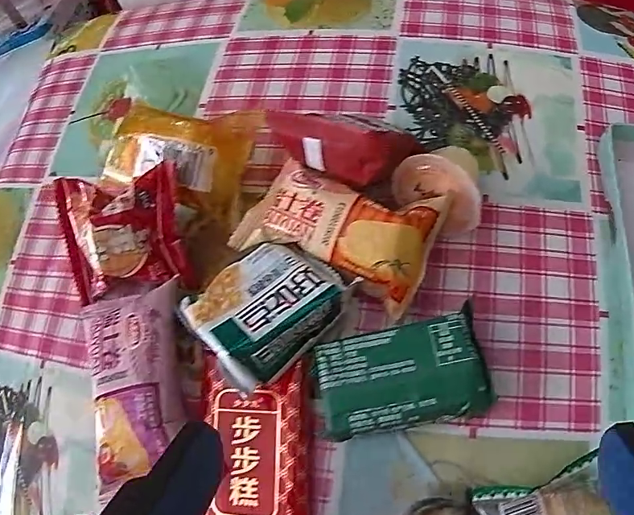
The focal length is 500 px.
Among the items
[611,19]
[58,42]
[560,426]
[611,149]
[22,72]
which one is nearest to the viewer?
[560,426]

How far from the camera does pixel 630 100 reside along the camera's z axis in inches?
10.45

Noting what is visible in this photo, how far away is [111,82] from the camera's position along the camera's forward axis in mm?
351

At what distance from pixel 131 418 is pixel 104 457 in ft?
0.084

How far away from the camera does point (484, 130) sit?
28.0cm

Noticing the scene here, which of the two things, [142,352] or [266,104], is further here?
[266,104]

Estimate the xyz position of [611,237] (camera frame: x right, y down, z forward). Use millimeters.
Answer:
(152, -12, 224)

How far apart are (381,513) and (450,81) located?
0.254 meters

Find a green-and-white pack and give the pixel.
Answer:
[269, 319]

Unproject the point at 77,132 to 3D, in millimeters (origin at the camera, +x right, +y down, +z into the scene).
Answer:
(-187, -96, 340)

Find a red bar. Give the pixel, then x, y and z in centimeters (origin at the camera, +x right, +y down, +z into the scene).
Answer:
(253,488), at (-3.2, 10.3, 20.6)

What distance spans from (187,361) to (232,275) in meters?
0.055

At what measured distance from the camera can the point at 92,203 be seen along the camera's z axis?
0.796 ft

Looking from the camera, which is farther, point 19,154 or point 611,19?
point 19,154

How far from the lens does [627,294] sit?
0.194 meters

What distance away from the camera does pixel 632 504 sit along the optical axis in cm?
7.6

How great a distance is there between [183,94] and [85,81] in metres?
0.104

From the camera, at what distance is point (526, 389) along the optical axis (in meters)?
0.211

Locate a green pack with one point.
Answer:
(402, 375)

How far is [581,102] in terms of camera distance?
27.2 centimetres
